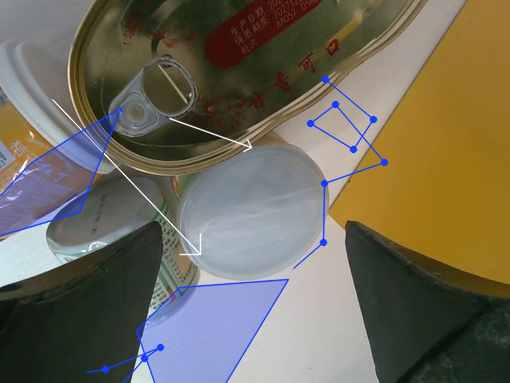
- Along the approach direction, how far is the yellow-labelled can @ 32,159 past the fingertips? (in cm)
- 0.7 centimetres
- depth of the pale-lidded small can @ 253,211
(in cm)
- 14.4 centimetres
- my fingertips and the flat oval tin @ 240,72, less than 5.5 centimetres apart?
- No
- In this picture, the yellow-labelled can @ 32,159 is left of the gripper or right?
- Left
